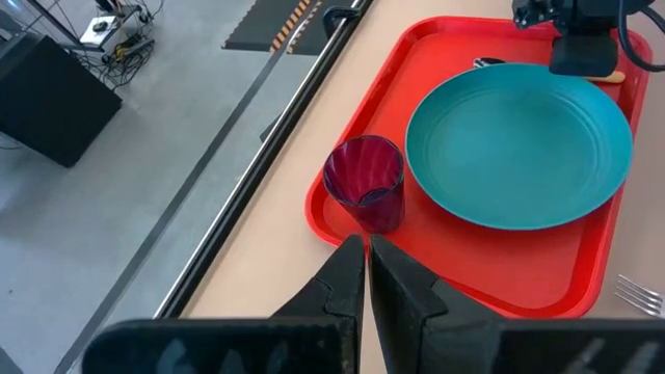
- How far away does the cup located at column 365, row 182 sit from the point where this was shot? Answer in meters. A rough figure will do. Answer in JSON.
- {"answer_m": 0.42}
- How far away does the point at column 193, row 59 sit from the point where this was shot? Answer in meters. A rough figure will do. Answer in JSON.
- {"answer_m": 2.45}
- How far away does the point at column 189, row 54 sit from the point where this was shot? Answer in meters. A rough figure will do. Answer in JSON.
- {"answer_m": 2.51}
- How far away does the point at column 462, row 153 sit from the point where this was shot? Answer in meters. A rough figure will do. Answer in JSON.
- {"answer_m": 0.44}
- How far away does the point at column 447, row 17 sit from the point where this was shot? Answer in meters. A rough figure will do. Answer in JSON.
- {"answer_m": 0.56}
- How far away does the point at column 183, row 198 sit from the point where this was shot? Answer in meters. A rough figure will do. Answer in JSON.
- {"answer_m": 1.79}
